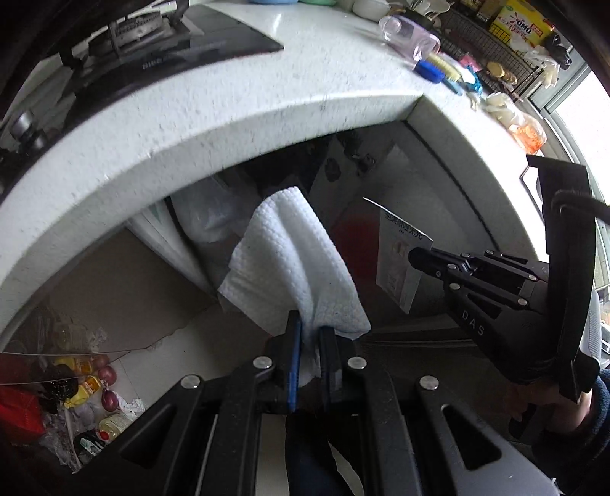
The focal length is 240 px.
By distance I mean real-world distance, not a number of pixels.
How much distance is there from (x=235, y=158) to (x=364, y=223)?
0.35 metres

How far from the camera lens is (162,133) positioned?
11.4cm

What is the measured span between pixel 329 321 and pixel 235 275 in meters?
0.06

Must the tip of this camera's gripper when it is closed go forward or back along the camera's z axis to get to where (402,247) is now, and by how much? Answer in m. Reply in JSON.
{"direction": "forward", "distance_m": 0.068}

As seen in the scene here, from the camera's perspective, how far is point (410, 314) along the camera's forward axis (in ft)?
1.57

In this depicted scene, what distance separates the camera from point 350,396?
63 mm

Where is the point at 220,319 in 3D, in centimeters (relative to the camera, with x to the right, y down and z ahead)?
(-32.9, 24.1, 80.8)

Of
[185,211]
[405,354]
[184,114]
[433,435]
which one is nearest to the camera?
[433,435]

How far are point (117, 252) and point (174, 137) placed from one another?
7.54 inches

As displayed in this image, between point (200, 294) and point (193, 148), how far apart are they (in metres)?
0.55

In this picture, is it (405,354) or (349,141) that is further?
(405,354)

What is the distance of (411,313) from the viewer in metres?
0.47

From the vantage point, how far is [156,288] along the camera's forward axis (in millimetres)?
369

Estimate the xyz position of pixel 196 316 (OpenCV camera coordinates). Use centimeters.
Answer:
(-42.4, 22.8, 78.7)

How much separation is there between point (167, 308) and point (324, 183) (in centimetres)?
49.2

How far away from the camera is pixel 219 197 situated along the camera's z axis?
1.384 feet

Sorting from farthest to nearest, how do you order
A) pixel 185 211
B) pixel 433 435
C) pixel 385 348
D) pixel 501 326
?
pixel 385 348
pixel 185 211
pixel 501 326
pixel 433 435

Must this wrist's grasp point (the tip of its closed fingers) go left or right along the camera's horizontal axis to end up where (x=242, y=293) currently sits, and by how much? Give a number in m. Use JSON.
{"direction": "left", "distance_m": 0.038}

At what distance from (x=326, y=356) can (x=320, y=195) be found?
1.682ft

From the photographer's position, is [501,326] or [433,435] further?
[501,326]

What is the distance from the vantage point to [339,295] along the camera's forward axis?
0.361 feet

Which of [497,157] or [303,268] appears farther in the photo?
[497,157]

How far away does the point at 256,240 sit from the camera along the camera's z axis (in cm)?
12.2

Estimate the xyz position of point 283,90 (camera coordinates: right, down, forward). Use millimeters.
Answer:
(-19, -127, 146)

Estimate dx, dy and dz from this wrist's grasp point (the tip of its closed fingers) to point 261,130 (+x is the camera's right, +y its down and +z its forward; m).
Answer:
(-0.035, -0.128, 0.022)

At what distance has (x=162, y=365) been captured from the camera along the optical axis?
0.70 m

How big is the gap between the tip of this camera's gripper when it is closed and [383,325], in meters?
0.56
